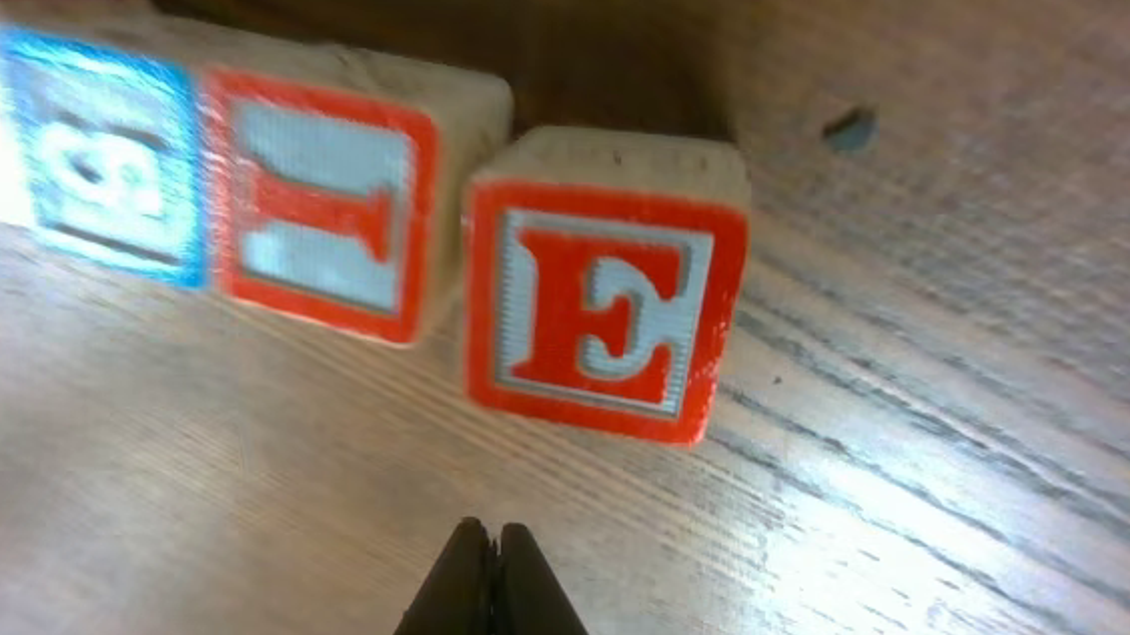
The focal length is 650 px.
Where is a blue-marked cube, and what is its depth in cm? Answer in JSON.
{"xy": [101, 101], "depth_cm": 8.0}
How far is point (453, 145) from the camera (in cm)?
7.3
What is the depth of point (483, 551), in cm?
8.4
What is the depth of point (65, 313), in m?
0.143
